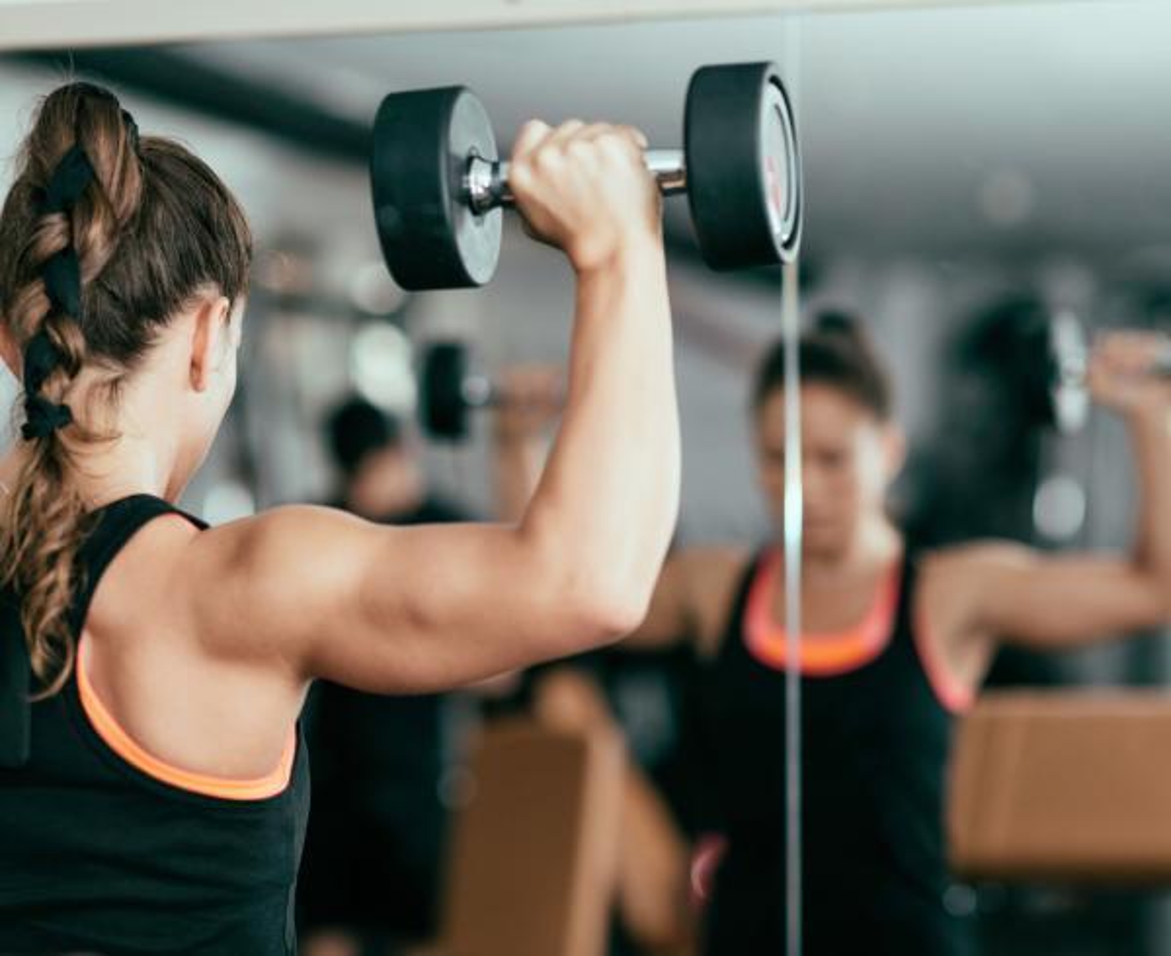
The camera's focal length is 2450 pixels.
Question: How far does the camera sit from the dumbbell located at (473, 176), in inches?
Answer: 59.7

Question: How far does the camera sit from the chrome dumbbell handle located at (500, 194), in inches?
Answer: 59.6

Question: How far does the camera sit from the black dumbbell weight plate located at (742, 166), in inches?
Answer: 57.2

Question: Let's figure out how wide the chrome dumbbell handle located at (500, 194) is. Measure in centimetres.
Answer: 2.7

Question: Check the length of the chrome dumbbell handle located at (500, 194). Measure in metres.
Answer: 0.137

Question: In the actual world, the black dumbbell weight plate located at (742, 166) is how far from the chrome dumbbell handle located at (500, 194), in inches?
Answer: 6.2

